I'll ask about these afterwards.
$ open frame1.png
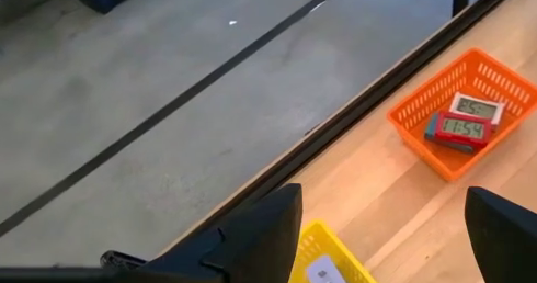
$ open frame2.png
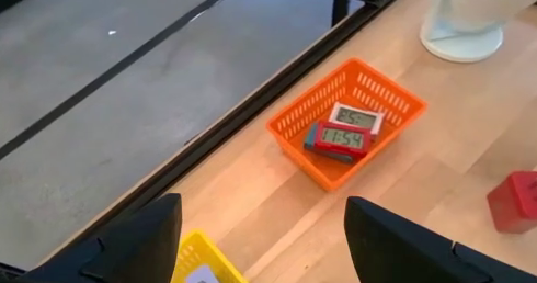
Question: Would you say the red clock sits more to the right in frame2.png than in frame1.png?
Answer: no

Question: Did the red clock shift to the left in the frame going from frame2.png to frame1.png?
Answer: no

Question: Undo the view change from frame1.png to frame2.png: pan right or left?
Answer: left

